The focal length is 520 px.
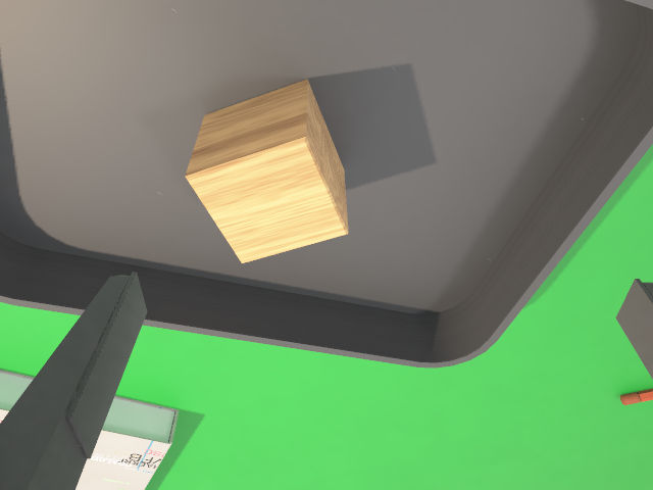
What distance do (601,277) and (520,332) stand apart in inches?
2.24

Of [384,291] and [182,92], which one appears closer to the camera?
[182,92]

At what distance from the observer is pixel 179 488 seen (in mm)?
454

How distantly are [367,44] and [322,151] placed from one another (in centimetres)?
4.4

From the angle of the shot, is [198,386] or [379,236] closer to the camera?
[379,236]

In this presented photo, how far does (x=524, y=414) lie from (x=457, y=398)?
0.189 ft

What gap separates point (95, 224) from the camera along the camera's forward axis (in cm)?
25.1

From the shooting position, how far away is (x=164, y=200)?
0.795ft

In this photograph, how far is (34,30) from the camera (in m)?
0.19

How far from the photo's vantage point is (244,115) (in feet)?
0.65

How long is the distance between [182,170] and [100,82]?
0.05 m

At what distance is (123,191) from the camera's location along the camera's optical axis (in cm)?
23.9

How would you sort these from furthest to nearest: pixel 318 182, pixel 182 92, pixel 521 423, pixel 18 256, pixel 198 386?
1. pixel 521 423
2. pixel 198 386
3. pixel 18 256
4. pixel 182 92
5. pixel 318 182

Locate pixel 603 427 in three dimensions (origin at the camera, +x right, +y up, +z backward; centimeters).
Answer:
(20.8, -13.7, -39.5)

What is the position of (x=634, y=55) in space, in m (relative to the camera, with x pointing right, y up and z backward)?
(0.116, 0.071, -0.197)

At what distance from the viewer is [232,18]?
0.19 m

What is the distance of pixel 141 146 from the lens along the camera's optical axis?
8.78 inches
